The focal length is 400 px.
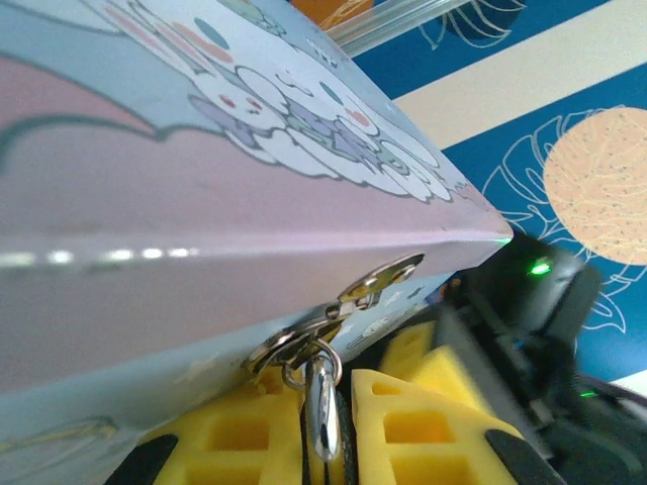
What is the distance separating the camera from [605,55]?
0.610 meters

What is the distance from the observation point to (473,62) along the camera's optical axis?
63.8 cm

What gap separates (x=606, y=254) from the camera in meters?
0.588

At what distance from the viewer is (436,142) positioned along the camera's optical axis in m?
0.640

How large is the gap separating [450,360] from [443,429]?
56mm

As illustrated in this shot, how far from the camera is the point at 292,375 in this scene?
0.265ft

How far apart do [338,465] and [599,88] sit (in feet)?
2.436

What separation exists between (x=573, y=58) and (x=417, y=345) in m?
0.679

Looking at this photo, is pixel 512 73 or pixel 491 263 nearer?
pixel 491 263

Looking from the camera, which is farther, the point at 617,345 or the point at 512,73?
the point at 512,73

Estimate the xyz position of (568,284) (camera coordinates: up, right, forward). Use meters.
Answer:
(-0.024, 0.137, 0.221)

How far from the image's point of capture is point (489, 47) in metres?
0.635

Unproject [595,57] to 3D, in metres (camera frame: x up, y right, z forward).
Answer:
(0.287, 0.423, 0.611)

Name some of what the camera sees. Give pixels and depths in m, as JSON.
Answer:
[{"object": "padlock", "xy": [321, 412], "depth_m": 0.065}]

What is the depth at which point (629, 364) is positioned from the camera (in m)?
0.570

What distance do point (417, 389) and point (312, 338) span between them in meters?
0.023

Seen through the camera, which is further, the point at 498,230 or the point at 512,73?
the point at 512,73

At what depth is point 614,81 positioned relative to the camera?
605 mm
